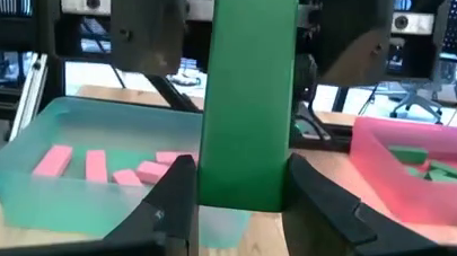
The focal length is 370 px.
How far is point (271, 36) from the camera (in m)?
0.100
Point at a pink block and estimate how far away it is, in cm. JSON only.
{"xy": [52, 165], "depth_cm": 40.6}
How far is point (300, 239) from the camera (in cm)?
8.4
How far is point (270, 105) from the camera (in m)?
0.099
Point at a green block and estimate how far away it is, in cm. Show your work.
Position in the image: (248, 94)
Opposite edges: (209, 76), (291, 83)
Span in the image = sqrt((291 - 209)**2 + (83 - 76)**2) = 82 px
Actual span ~ 2.2 cm
Depth = focal length * actual span / span in the image = 370 * 2.2 / 82 = 9.9 cm
